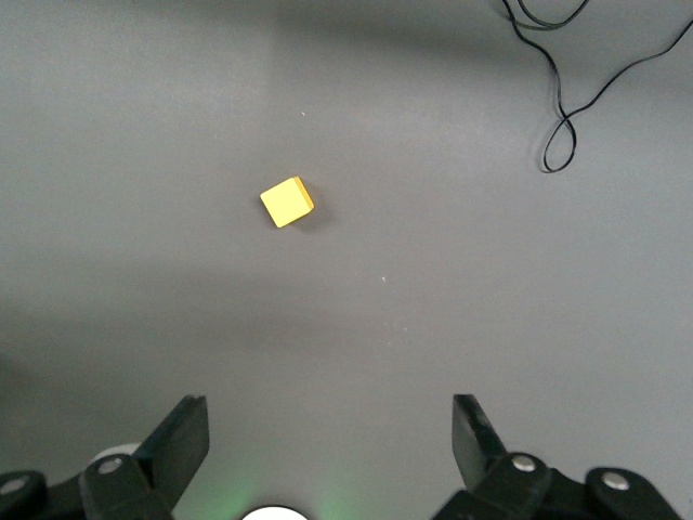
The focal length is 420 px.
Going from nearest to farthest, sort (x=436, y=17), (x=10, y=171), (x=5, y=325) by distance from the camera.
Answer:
(x=436, y=17), (x=10, y=171), (x=5, y=325)

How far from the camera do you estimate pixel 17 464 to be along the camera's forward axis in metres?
0.703

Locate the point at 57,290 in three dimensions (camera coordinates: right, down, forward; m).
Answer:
(-0.446, 0.045, 0.635)

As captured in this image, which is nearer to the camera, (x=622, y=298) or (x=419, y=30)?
(x=419, y=30)

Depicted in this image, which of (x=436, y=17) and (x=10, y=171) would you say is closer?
(x=436, y=17)

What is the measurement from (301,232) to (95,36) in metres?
0.379

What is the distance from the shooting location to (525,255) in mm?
607

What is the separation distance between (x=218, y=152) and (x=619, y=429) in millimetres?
752

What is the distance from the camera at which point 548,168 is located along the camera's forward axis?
580mm

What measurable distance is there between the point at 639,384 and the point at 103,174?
86.6 centimetres

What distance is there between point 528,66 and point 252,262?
1.531 feet

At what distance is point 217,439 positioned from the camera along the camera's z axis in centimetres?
68.5

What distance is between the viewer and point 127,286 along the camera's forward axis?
2.069 feet

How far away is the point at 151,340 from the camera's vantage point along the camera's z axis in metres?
0.649

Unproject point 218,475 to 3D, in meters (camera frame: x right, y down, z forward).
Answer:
(-0.221, 0.359, 0.700)

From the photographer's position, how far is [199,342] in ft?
2.126

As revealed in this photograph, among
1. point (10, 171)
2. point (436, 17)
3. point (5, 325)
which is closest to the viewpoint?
point (436, 17)

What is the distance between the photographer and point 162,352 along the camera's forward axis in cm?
65.3

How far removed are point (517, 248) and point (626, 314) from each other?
0.656 ft

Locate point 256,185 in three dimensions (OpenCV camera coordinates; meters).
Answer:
(-0.132, -0.108, 0.594)

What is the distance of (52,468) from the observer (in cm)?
70.4

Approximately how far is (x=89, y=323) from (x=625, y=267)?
2.668ft

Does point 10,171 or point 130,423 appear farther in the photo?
point 130,423
